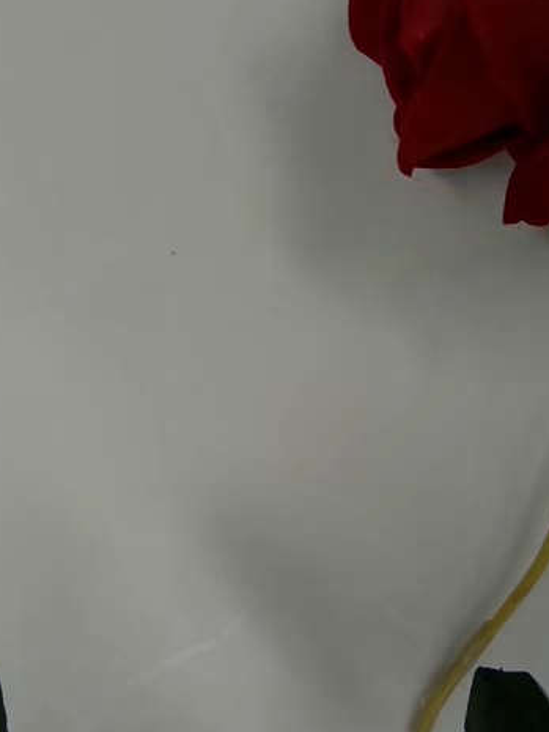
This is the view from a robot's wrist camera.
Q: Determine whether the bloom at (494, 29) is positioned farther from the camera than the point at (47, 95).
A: No
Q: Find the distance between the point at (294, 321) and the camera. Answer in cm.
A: About 16.1 centimeters from the camera.
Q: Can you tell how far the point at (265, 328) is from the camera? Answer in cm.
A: It's about 16.1 centimeters away.
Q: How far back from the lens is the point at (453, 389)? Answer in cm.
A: Maybe 15.7 centimeters.
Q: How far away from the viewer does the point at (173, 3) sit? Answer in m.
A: Roughly 0.162 meters.
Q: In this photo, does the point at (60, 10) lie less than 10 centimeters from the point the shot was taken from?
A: No
